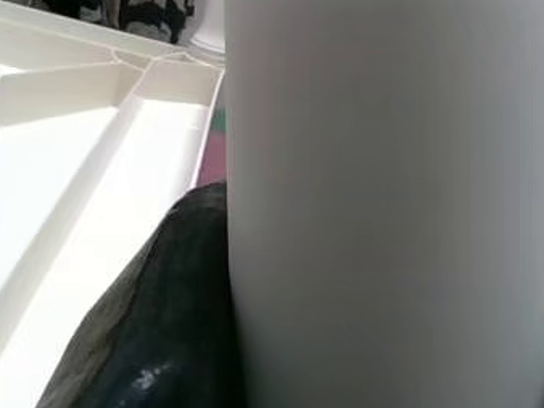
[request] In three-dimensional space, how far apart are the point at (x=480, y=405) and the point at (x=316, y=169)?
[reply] Close to 2.7 cm.
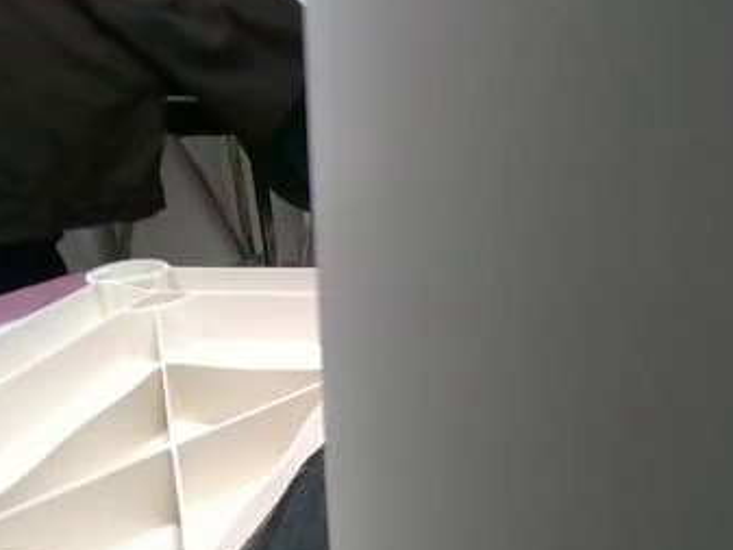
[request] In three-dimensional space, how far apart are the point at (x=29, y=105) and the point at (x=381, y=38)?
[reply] Close to 89.6 cm.
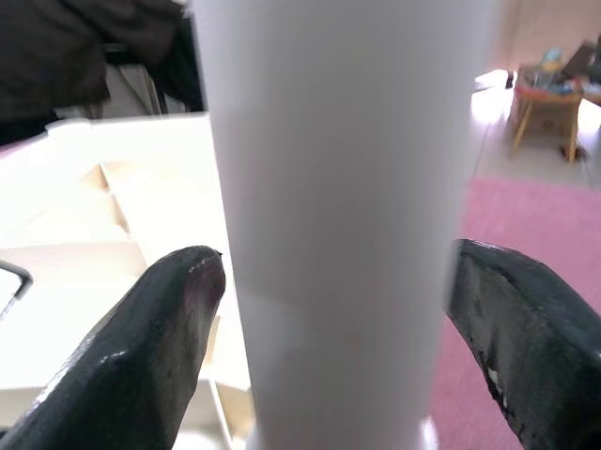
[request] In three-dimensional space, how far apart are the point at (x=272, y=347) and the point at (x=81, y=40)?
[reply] Close to 100.3 cm.
